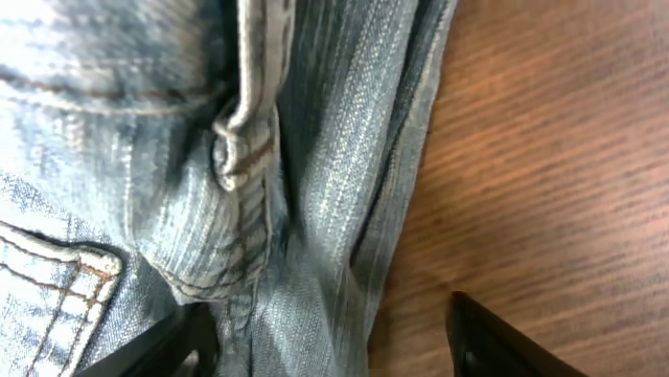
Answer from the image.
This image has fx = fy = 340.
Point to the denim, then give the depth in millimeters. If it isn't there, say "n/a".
(304, 178), 81 mm
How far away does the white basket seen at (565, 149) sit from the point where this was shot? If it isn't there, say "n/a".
n/a
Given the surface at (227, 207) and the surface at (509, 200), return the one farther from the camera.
The surface at (509, 200) is further.
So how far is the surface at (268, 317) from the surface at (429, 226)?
I'd say 51 mm.
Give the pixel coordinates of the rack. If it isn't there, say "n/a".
n/a
